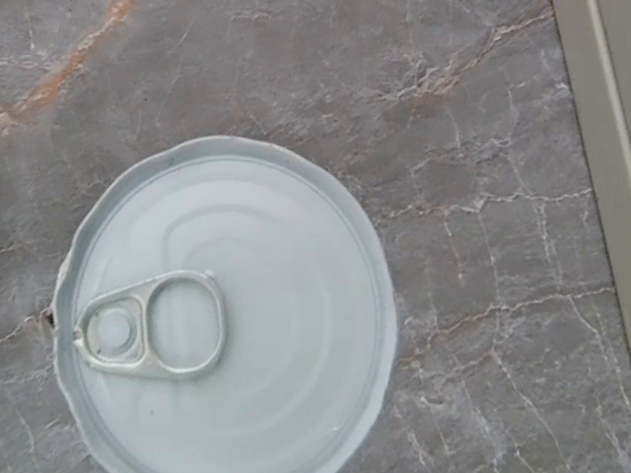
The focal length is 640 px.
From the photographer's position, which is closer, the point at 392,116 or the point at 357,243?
the point at 357,243

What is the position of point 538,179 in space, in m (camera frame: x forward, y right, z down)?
(0.218, 0.072, -0.019)

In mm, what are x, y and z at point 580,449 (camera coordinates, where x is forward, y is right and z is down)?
(209, 78, 58)

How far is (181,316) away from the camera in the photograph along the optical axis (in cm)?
13.9

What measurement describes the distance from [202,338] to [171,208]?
2.7 cm

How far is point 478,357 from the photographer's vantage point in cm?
20.8

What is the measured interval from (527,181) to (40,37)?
0.169 metres

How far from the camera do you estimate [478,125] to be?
8.56 inches

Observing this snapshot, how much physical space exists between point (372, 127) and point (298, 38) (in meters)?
0.038

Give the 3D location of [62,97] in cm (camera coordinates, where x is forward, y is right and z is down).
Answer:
(20.0, -8.4, -4.3)

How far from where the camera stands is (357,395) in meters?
0.142

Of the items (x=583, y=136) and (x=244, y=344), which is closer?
(x=244, y=344)

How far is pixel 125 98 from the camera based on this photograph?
20.3 centimetres

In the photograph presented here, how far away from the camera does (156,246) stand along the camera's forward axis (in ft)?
0.458

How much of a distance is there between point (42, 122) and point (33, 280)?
0.048m

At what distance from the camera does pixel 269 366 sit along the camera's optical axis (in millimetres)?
140

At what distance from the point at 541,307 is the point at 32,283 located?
15.9 cm

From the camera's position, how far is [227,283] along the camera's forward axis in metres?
0.141

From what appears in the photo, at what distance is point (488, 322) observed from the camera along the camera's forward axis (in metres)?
0.210

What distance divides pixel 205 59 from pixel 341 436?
0.405 feet
